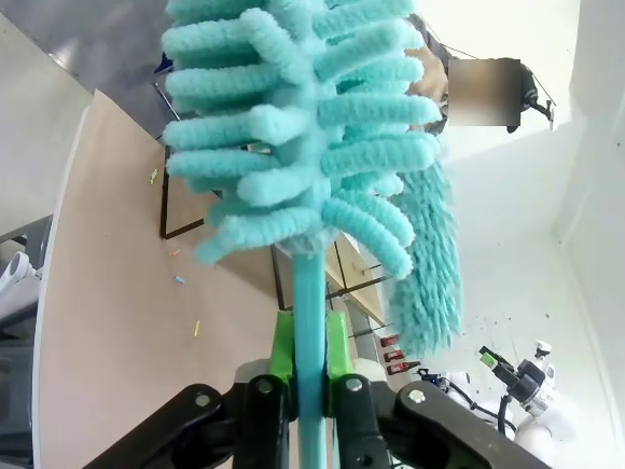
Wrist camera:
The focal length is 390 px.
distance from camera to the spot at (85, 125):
0.46 metres
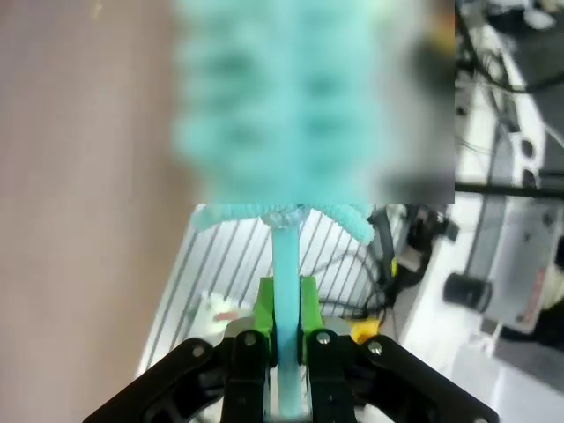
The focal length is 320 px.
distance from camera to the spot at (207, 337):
0.51 metres
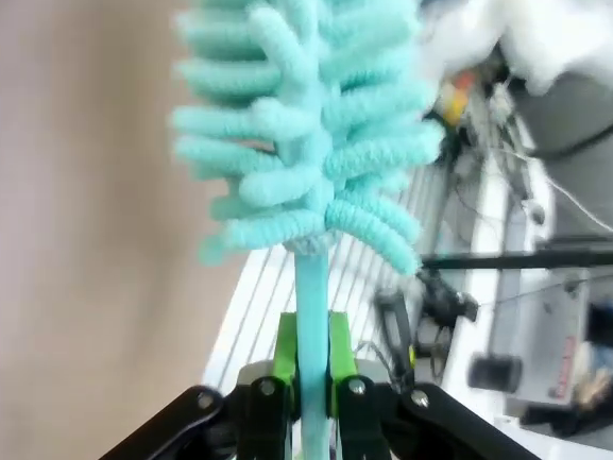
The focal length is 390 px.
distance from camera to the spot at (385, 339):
0.69 metres
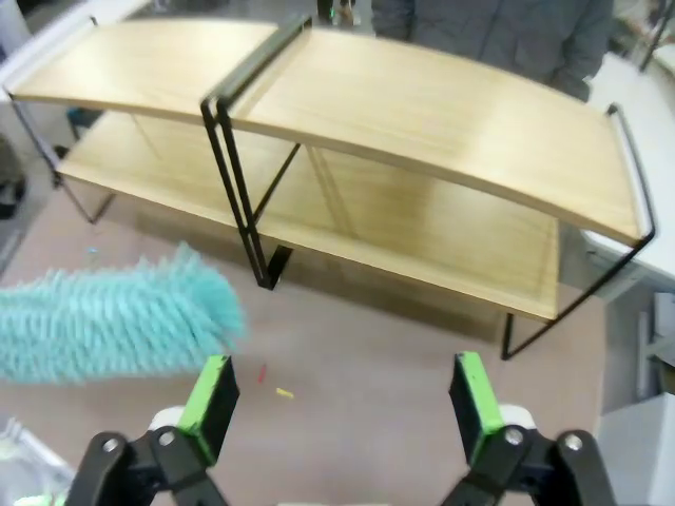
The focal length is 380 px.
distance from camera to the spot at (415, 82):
0.35 metres
